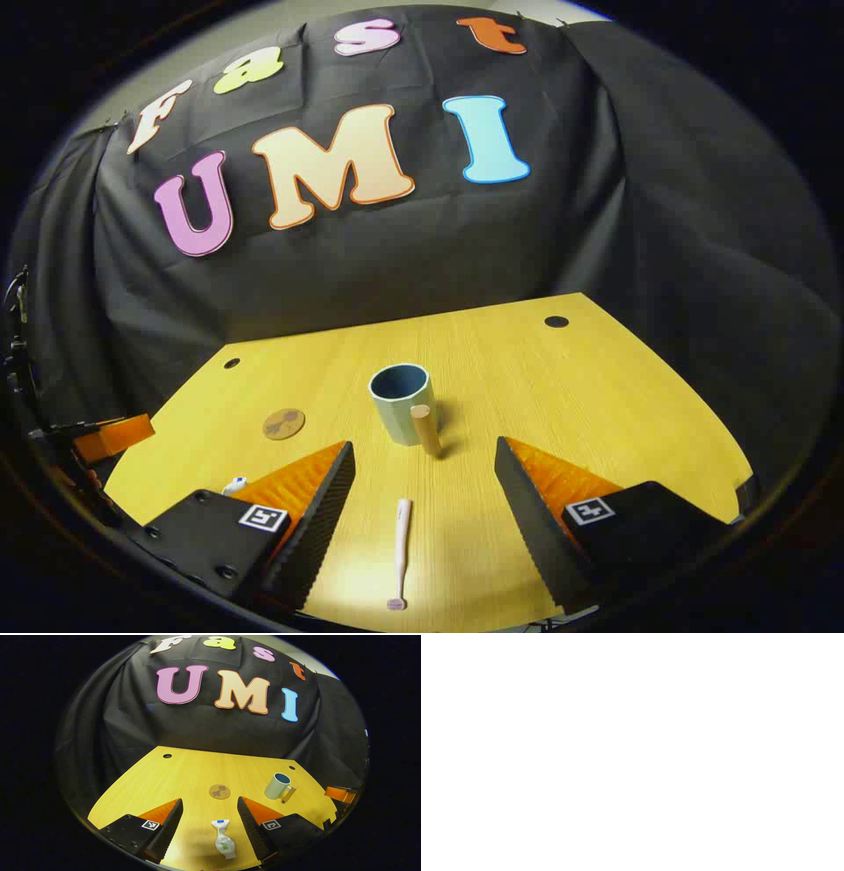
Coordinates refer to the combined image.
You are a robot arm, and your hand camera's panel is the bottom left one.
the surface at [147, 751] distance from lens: 62.7 cm.
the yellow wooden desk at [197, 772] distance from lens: 46.6 cm.
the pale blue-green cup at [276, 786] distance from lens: 30.4 cm.
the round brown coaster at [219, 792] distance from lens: 36.0 cm.
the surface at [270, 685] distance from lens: 45.2 cm.
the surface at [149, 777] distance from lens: 38.0 cm.
